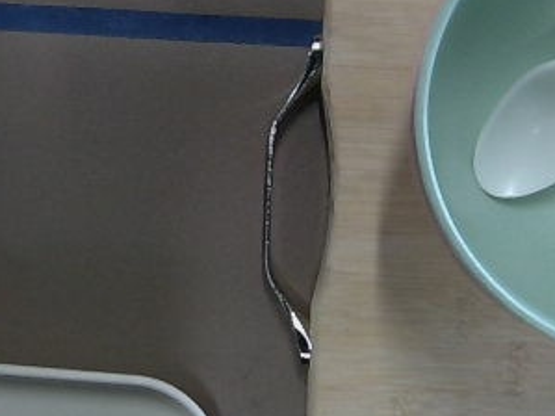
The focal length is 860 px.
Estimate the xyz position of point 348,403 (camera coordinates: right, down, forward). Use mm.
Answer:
(25, 70, 307)

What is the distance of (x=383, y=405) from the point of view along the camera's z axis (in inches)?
12.10

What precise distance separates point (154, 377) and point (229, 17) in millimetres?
137

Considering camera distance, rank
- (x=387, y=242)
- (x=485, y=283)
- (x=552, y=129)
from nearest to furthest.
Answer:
(x=485, y=283), (x=552, y=129), (x=387, y=242)

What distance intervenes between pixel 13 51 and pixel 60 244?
7.4 cm

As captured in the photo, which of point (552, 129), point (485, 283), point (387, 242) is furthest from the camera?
point (387, 242)

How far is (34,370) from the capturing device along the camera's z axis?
318 millimetres

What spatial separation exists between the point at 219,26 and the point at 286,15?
0.082 ft

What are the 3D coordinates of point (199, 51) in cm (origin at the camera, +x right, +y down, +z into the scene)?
(-2.9, -5.8, 31.6)

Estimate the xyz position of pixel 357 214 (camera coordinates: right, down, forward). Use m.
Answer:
(0.028, 0.002, 0.303)

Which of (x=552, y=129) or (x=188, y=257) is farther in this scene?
(x=188, y=257)

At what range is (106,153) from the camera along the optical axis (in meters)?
0.318

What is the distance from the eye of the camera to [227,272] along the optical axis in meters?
0.321

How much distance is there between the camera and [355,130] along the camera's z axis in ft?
0.989

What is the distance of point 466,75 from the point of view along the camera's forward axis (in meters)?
0.259

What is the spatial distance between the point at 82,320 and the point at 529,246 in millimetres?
163

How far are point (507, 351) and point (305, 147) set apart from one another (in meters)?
0.102

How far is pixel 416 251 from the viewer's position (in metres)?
0.304

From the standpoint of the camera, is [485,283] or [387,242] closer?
[485,283]

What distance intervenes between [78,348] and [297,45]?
140 mm

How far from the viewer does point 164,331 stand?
1.056 ft

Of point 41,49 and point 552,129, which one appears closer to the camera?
point 552,129

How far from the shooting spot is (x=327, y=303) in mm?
306
